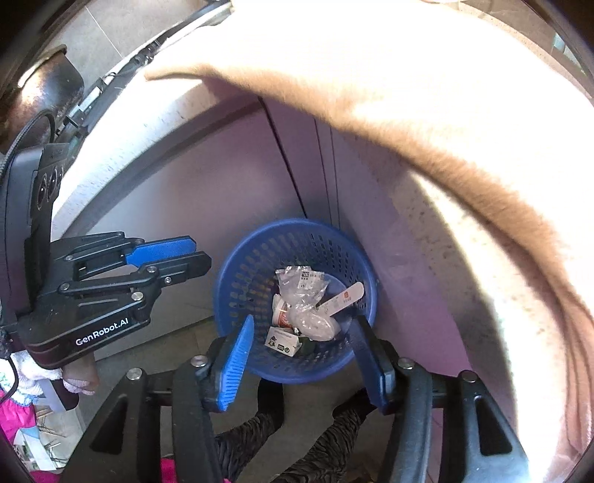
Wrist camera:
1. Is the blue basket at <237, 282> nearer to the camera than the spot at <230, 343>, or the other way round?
The spot at <230, 343>.
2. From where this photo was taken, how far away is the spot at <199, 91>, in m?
0.150 m.
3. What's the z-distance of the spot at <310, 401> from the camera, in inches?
30.1 in.
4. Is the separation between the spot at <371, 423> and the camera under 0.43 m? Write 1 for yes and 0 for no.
0
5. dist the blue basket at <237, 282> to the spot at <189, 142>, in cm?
26.8 cm.
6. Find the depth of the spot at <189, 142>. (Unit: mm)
213 mm.
